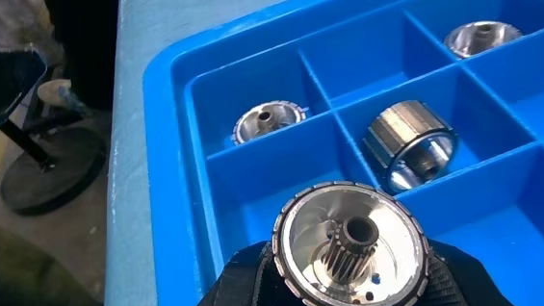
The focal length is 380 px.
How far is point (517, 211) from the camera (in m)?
0.15
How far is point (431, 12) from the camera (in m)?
0.18
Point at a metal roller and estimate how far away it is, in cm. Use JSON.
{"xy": [349, 246], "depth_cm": 8.0}
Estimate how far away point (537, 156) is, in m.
0.13
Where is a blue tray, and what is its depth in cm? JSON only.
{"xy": [353, 48], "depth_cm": 18.6}
